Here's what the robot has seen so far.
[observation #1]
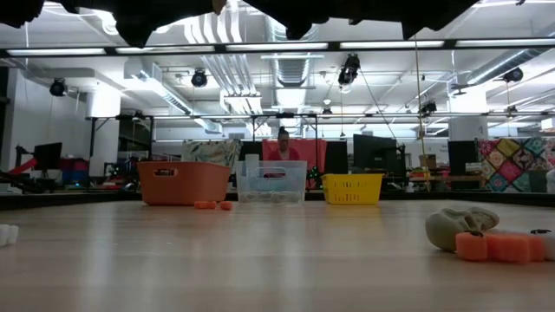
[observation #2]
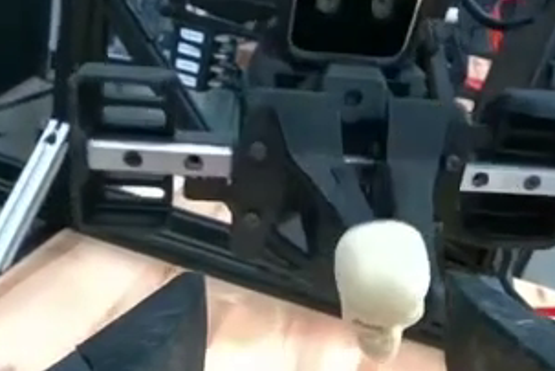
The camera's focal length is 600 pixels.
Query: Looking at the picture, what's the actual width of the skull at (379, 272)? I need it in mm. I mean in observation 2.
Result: Approximately 21 millimetres.
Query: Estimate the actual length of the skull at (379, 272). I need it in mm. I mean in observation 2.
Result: Approximately 35 millimetres.
